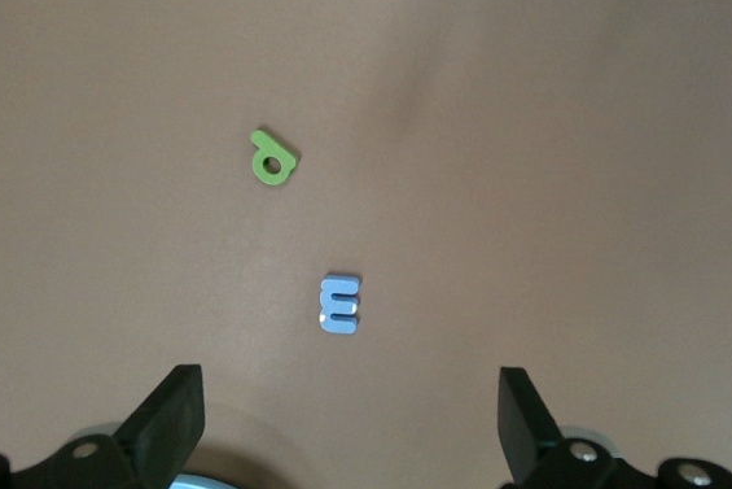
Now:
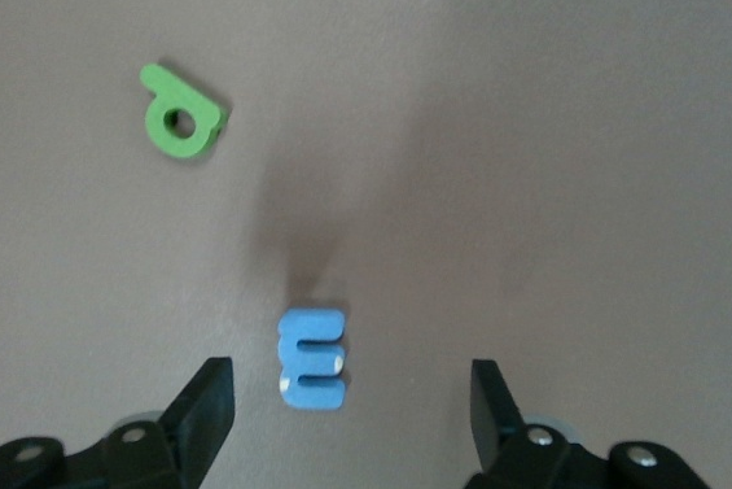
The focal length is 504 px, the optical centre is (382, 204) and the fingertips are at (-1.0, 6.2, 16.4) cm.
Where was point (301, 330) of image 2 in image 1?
[334, 287]
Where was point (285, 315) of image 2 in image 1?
[325, 278]
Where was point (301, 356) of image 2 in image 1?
[333, 302]
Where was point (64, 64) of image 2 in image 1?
[204, 125]
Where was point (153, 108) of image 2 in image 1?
[257, 155]
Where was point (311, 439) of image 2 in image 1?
[335, 351]
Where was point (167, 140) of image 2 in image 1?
[264, 174]
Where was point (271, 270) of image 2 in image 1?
[319, 251]
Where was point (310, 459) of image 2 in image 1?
[333, 363]
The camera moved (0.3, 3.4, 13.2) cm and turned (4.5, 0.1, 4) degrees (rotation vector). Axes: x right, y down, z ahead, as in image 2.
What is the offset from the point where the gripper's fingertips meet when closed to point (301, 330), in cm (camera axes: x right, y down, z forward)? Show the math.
Match in image 1: (334, 287)
Lens distortion: small
Corrected for the turn = (334, 287) rotated by (-4.5, -0.1, -4) degrees = (340, 332)
Disparity in x = 340 − 301 = 39 px
Pixels from centre = 340 − 382 = -42 px
Depth = (focal length × move right − pixels from centre × move ahead) ÷ disparity = (504 × 0.3 − (-42) × 13.2) ÷ 39 = (151.2 − (-554.4)) ÷ 39 = 705.6 ÷ 39 = 18.1 cm
Right of the camera = (x − centre x) × depth ÷ focal length = (301 − 382) × 18.1 ÷ 504 = -2.9 cm
Down from the camera = (y − centre y) × depth ÷ focal length = (330 − 204) × 18.1 ÷ 504 = 4.5 cm
From the fingertips = (right, down, depth) − fingertips = (-2.9, 4.5, 18.1) − (-1.0, 6.2, 16.4) = (-1.9, -1.7, 1.7) cm
Would the fingertips close on that exact spot? no
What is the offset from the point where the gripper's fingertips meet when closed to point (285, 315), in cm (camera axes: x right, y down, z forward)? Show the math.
Match in image 1: (325, 278)
Lens distortion: small
Corrected for the turn = (325, 278) rotated by (-4.5, -0.1, -4) degrees = (330, 323)
Disparity in x = 330 − 285 = 45 px
Pixels from centre = 330 − 382 = -52 px
Depth = (focal length × move right − pixels from centre × move ahead) ÷ disparity = (504 × 0.3 − (-52) × 13.2) ÷ 45 = (151.2 − (-686.4)) ÷ 45 = 837.6 ÷ 45 = 18.6 cm
Right of the camera = (x − centre x) × depth ÷ focal length = (285 − 382) × 18.6 ÷ 504 = -3.6 cm
Down from the camera = (y − centre y) × depth ÷ focal length = (315 − 204) × 18.6 ÷ 504 = 4.1 cm
From the fingertips = (right, down, depth) − fingertips = (-3.6, 4.1, 18.6) − (-1.0, 6.2, 16.4) = (-2.6, -2.1, 2.2) cm
Would the fingertips close on that exact spot? no
